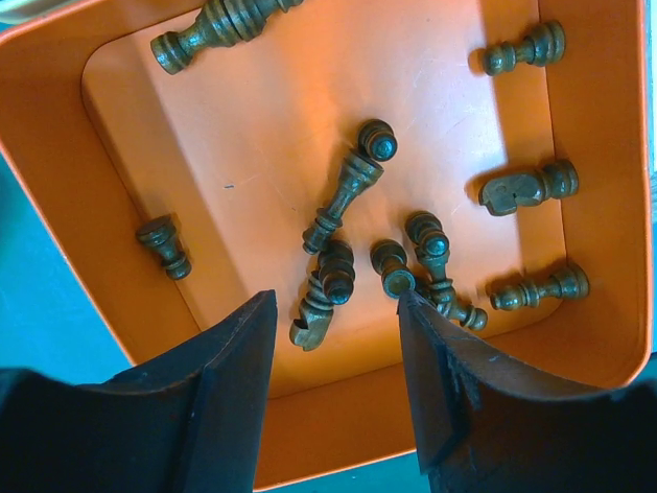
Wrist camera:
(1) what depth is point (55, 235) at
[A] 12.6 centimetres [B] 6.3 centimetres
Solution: [A]
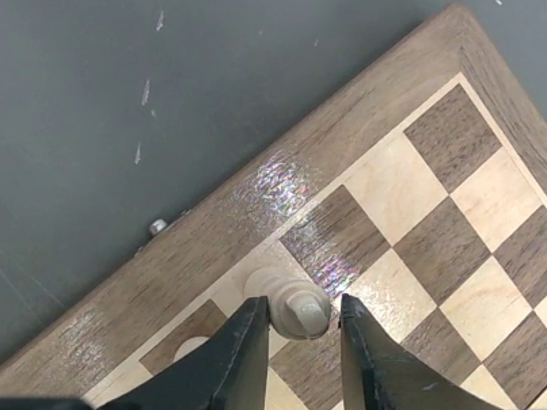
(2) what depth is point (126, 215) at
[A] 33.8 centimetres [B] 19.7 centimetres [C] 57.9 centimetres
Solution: [B]
